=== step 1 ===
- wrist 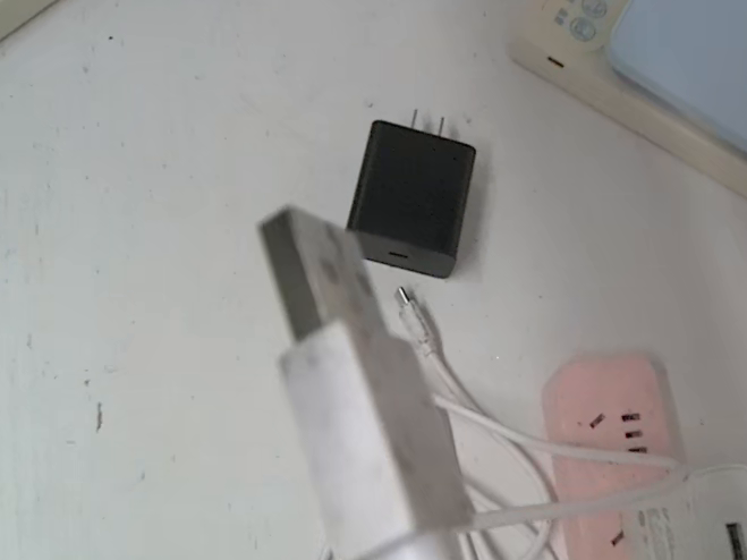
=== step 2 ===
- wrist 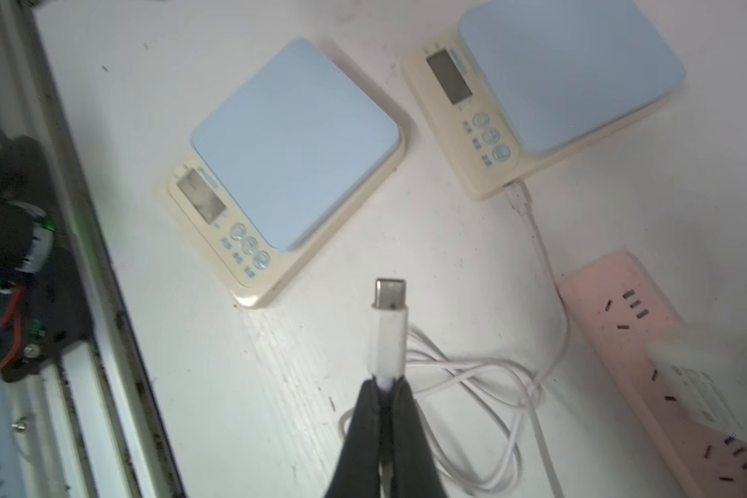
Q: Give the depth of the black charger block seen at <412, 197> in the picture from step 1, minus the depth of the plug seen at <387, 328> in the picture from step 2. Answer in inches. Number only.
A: 8.9
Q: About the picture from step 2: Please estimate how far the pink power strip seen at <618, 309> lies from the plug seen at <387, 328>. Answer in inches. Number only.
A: 7.3
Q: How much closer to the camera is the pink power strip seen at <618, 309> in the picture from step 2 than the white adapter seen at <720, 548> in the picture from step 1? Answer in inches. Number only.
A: 1.4
